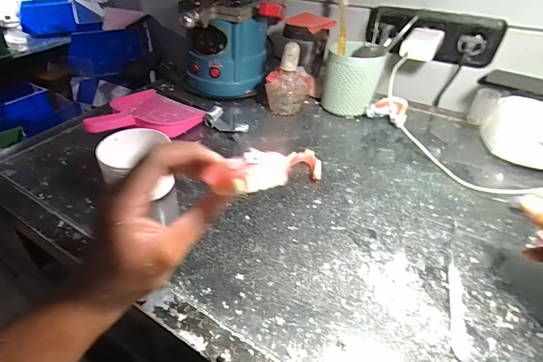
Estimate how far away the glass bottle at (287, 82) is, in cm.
59.8
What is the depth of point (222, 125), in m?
0.56
